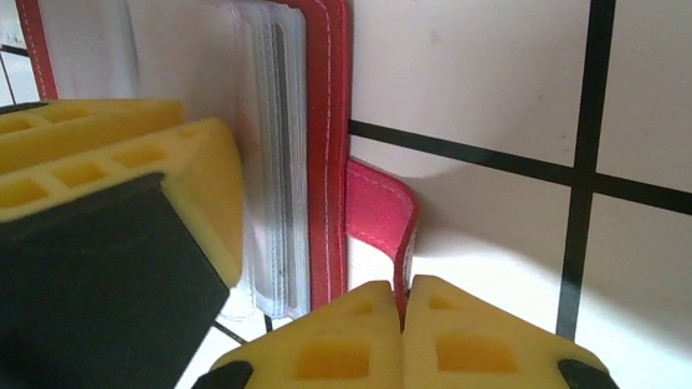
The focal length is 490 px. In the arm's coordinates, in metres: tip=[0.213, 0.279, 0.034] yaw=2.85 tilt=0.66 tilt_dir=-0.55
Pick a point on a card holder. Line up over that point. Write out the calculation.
Card holder: at (354, 198)
Going straight down, the gripper lands at: (463, 254)
Error right in the image: about -0.029 m
Error up in the image: about 0.007 m
Image right, in the arm's axes = (cos(yaw), sin(yaw)) = (cos(2.85), sin(2.85)) = (-0.958, 0.287)
Image up, in the arm's axes = (-sin(yaw), cos(yaw)) = (-0.287, -0.958)
Move = error right * image right + error up * image up = -0.029 * (-0.958, 0.287) + 0.007 * (-0.287, -0.958) = (0.026, -0.015) m
Goal = tip + move = (0.213, 0.279) + (0.026, -0.015) = (0.239, 0.264) m
Distance to move = sqrt(0.026^2 + (-0.015)^2) = 0.030 m
Lined up already (within 0.02 m)? 0.030 >= 0.02, so no
